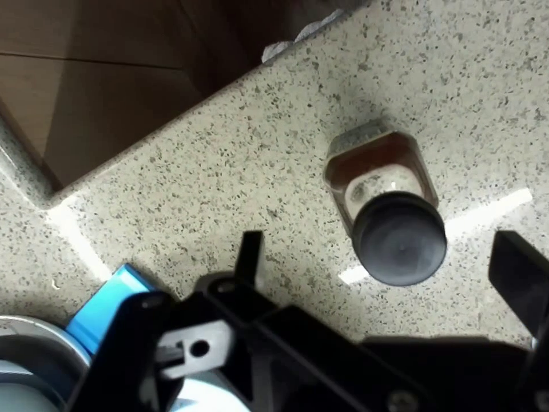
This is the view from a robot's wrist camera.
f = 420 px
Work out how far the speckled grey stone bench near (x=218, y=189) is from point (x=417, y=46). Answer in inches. 8.6 in.
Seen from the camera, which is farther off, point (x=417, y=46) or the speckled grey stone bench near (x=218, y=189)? The speckled grey stone bench near (x=218, y=189).
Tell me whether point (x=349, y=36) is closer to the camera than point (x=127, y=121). Yes.
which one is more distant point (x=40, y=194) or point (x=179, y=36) Point (x=179, y=36).
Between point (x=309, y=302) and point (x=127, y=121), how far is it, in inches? 18.6 in.
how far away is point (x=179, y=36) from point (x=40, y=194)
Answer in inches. 33.5 in.
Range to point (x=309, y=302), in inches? 16.9 in.
